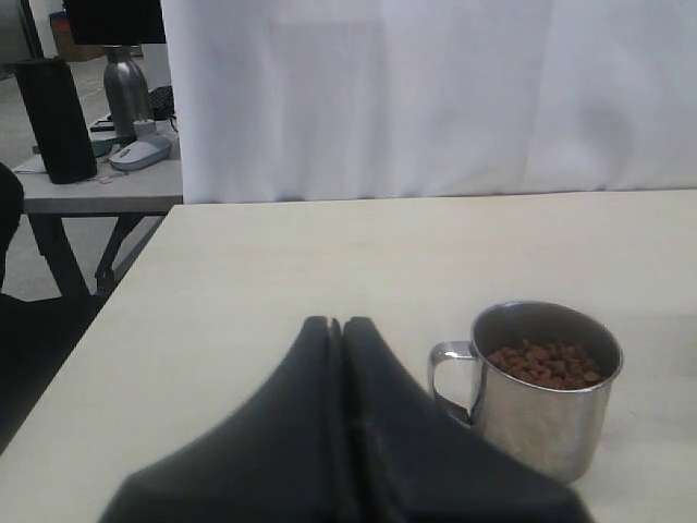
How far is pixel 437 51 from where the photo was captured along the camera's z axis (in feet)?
1.96

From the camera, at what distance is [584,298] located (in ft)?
1.57

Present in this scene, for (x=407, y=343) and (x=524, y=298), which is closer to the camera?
(x=407, y=343)

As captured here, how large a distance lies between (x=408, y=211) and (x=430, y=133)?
0.318 ft

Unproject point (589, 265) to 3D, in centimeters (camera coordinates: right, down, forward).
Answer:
(23.8, 2.7, 52.8)

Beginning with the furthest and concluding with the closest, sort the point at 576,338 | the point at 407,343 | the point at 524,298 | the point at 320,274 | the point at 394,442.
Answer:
the point at 320,274, the point at 524,298, the point at 407,343, the point at 576,338, the point at 394,442

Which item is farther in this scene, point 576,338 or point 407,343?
point 407,343

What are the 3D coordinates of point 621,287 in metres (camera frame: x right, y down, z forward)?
(0.251, 0.046, 0.494)

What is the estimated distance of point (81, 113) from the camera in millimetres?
769

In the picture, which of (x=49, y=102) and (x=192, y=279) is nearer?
(x=192, y=279)

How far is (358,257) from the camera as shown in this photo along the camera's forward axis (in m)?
0.56

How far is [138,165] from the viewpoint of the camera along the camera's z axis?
799 mm

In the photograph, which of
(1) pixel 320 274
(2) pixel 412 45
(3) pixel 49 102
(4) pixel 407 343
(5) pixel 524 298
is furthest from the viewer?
(3) pixel 49 102

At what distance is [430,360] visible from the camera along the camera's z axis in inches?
15.80

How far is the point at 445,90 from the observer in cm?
61.7

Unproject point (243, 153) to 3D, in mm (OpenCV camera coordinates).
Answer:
(-125, -102, 651)

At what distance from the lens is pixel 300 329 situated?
0.45m

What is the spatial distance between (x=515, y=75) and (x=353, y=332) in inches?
22.61

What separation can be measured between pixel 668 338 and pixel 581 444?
0.591 feet

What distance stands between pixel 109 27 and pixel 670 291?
2.582ft

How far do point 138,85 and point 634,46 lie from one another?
74.4 cm

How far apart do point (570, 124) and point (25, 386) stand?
0.61 metres

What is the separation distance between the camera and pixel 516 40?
592 millimetres
